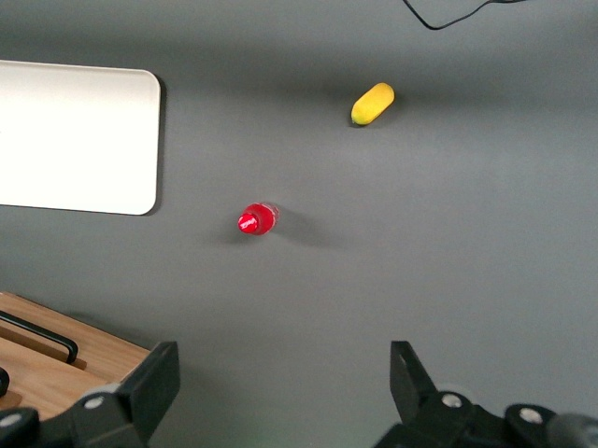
The camera depth at the bottle seen at (255,220) is 50 cm.
The camera depth at the surface at (87,112) is 67 cm.
The camera depth at the tray seen at (75,136) is 68 cm.
The camera depth at the surface at (45,256) is 70 cm.
The camera depth at the surface at (187,248) is 69 cm.
The camera depth at the surface at (47,342) is 57 cm.
As the crow flies, the bottle seen at (255,220) to the tray seen at (75,136) is 44 cm.
The distance between the lens and the surface at (56,38) is 66 cm.
